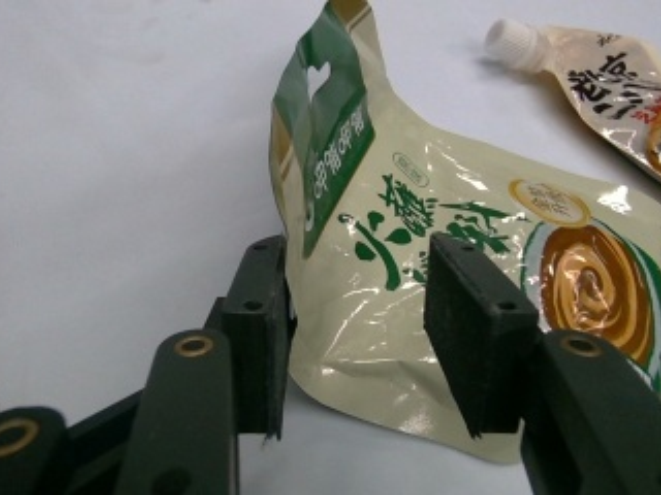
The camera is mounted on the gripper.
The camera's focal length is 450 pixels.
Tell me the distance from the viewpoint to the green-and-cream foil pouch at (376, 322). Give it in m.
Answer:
It's 0.129m away.
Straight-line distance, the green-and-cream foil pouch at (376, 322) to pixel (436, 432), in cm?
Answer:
I get 3.4cm.
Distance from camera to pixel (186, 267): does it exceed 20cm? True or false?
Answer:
false
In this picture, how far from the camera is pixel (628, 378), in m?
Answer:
Around 0.061m.
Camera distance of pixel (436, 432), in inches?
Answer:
4.9in or so.
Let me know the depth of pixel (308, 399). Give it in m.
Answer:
I'd say 0.123m.
